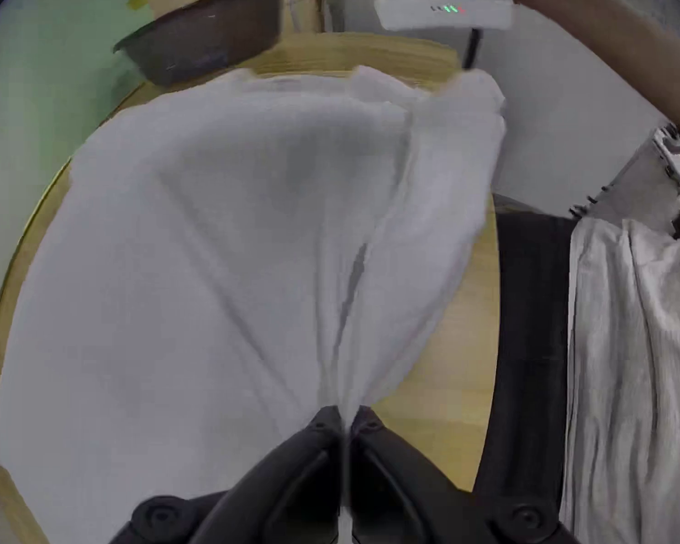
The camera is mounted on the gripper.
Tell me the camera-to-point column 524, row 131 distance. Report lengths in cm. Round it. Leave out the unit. 70
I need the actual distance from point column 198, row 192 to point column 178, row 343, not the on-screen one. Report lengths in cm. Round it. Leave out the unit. 11
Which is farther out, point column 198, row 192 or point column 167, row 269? point column 198, row 192
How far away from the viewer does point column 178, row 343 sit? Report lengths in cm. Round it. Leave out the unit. 14
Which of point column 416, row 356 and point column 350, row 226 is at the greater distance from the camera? point column 350, row 226
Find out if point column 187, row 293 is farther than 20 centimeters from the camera No.
